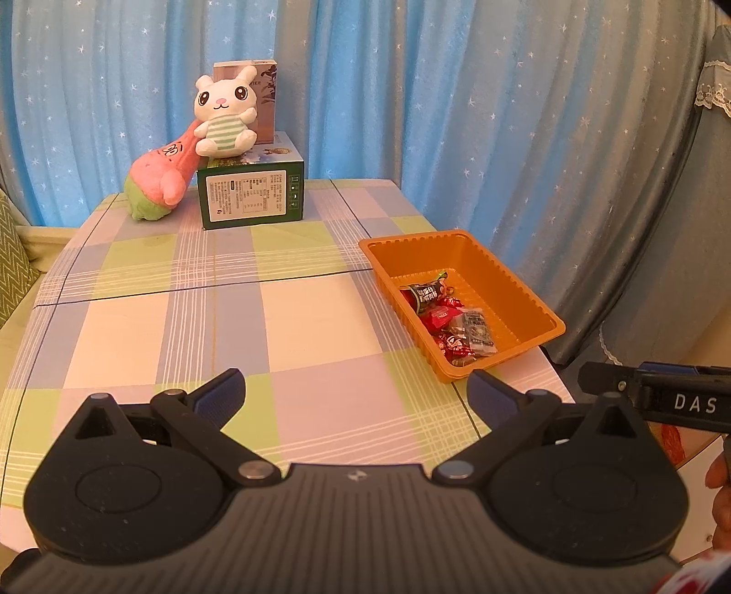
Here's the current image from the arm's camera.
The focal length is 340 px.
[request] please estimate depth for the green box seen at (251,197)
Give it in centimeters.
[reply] 61.9
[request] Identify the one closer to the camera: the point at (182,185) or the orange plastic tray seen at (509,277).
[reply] orange plastic tray seen at (509,277)
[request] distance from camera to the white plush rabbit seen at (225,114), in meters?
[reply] 0.544
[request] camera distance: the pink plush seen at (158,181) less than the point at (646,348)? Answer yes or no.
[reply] yes
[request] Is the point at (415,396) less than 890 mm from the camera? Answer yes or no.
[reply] yes
